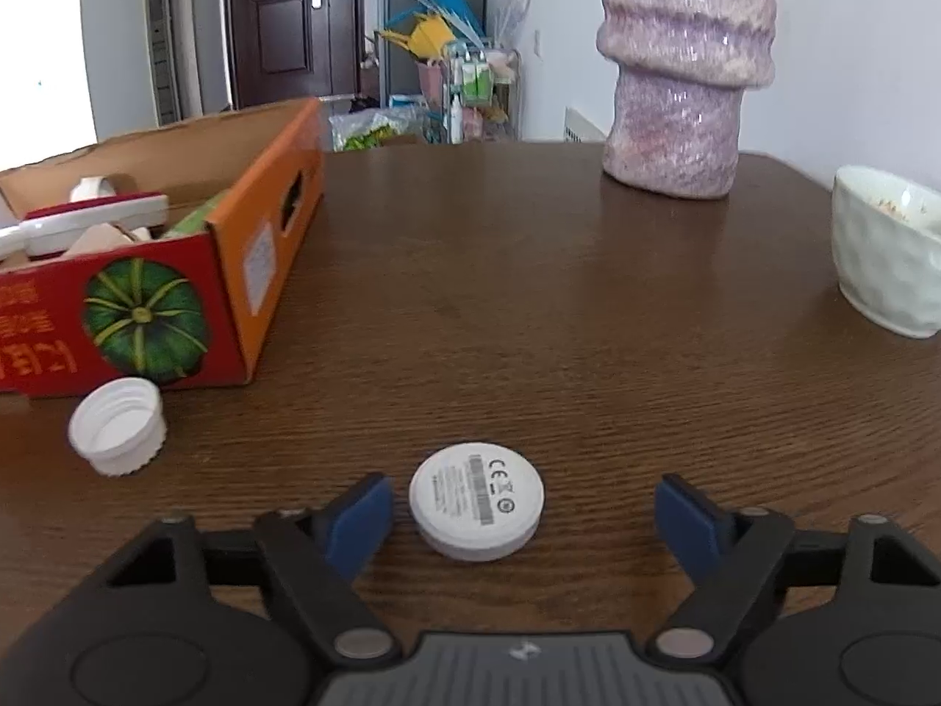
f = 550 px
Of the two objects, the bowl at pixel <899, 257> and the white bottle cap at pixel <116, 426>, the one with the shorter real length is the white bottle cap.
The flat white disc at pixel <478, 510> is offset from the bowl at pixel <899, 257>, in the camera's directions, by 20.2 centimetres left, 9.4 centimetres down and 7.3 centimetres back.
Which way the white bottle cap at pixel <116, 426> moves to reach the flat white disc, left or right in the image: right.
the vase is the destination; in depth from the camera, the flat white disc goes farther
Judged by distance to the camera, the white bottle cap at pixel <116, 426> versus the vase is closer.
To be in the horizontal centre of the wrist-camera image, the vase would need to be nudged to the left.
Considering only the image's vertical axis, the way the bowl at pixel <899, 257> lies from the vase is down.
In image terms, the vertical direction the white bottle cap at pixel <116, 426> must move to reach the vase is up.
